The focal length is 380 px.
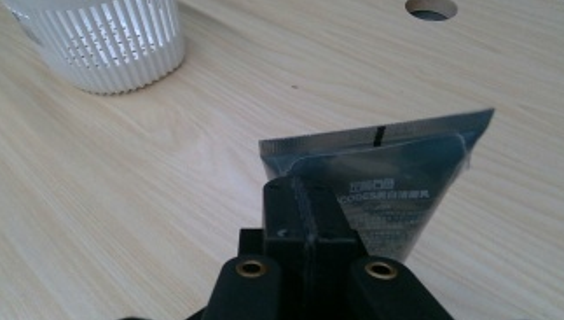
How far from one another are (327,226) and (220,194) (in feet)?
0.612

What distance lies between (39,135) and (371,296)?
323 mm

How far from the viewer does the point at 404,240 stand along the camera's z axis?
0.134m

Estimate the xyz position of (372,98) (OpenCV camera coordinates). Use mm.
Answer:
(73, -49, 316)

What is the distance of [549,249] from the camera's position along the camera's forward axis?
0.764 feet

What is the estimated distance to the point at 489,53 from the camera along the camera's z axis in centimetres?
34.8

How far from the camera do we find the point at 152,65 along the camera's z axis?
31.9cm

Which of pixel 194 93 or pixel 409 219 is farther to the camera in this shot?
pixel 194 93

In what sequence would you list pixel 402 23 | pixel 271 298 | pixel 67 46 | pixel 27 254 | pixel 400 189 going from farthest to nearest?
pixel 402 23, pixel 67 46, pixel 27 254, pixel 400 189, pixel 271 298

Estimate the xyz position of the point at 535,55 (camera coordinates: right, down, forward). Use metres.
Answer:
(0.217, -0.090, 0.345)

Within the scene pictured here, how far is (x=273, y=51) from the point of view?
0.359 meters

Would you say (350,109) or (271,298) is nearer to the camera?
(271,298)

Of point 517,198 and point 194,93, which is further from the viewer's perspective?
point 194,93

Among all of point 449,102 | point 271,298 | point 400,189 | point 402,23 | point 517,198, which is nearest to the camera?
point 271,298

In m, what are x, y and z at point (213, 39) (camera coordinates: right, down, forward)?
(-0.067, -0.118, 0.373)

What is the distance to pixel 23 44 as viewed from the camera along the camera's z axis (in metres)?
0.381

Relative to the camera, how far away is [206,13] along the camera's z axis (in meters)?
0.403

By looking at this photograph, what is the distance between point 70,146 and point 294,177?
0.818 ft

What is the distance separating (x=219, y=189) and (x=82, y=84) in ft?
0.530

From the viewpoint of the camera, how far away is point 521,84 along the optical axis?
12.65 inches

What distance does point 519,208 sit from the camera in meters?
0.250

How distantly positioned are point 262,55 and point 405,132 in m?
0.282

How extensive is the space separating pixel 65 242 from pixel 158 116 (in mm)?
122
